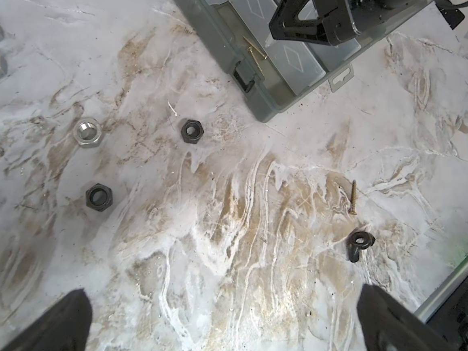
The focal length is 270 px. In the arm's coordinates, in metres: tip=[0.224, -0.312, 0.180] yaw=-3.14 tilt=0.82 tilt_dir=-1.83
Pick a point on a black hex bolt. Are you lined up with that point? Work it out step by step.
Black hex bolt: at (98, 194)
Spot straight below the gripper: (174, 270)
Gap right in the image ≈ -0.073 m
Gap up in the image ≈ 0.062 m
Image right, in the arm's axes = (cos(yaw), sin(yaw)) = (cos(-3.14), sin(-3.14)) = (-1.000, -0.002)
Image up, in the arm's axes = (-sin(yaw), cos(yaw)) = (0.002, -1.000)
Move = gap right × image right + gap up × image up = -0.073 × (-1.000, -0.002) + 0.062 × (0.002, -1.000) = (0.073, -0.062) m
Target = tip + move = (0.224, -0.312) + (0.073, -0.062) = (0.297, -0.374) m
Distance to move = √(0.073² + (-0.062)²) = 0.096 m
Lined up (within 0.02 m)? 0.096 ≥ 0.02, so no
